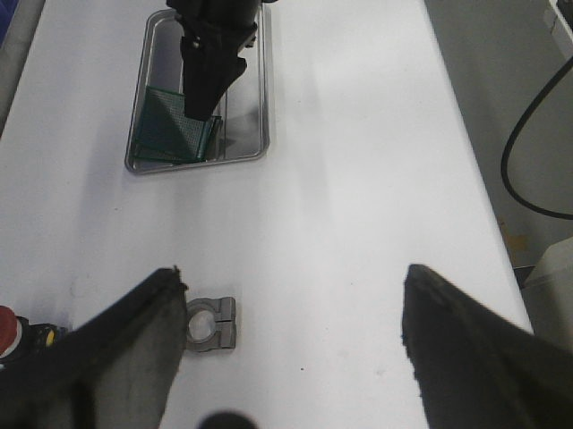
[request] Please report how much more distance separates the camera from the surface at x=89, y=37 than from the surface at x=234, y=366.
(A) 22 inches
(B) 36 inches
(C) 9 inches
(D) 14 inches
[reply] C
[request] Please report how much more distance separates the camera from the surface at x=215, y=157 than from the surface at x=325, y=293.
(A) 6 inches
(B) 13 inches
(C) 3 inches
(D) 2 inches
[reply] C
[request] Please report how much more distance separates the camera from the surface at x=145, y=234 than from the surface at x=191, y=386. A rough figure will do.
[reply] 3 inches.
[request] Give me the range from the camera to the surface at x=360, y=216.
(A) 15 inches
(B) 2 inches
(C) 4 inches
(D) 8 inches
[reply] A
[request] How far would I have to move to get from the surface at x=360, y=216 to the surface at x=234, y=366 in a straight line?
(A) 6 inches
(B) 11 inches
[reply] A
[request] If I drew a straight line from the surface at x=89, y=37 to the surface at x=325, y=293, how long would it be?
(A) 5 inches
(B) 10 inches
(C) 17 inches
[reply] C
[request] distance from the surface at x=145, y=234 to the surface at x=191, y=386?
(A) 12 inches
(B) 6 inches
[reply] B
